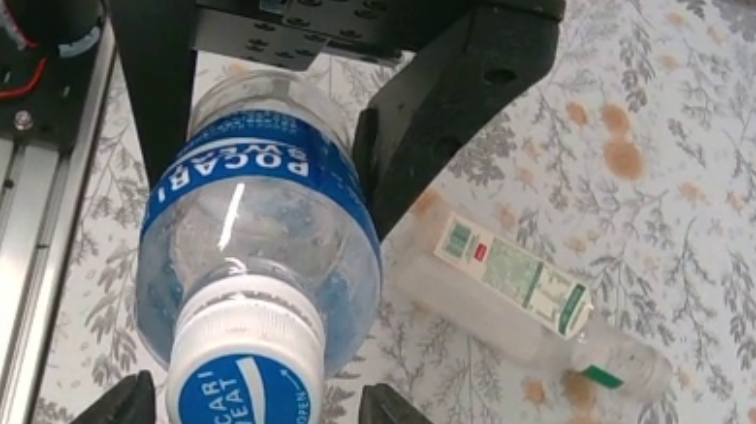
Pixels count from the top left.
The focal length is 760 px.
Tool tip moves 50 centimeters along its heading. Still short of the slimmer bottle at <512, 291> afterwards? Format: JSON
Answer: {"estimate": false}
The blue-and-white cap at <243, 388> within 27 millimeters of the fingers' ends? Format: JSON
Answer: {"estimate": true}
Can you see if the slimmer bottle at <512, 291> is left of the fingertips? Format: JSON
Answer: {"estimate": false}
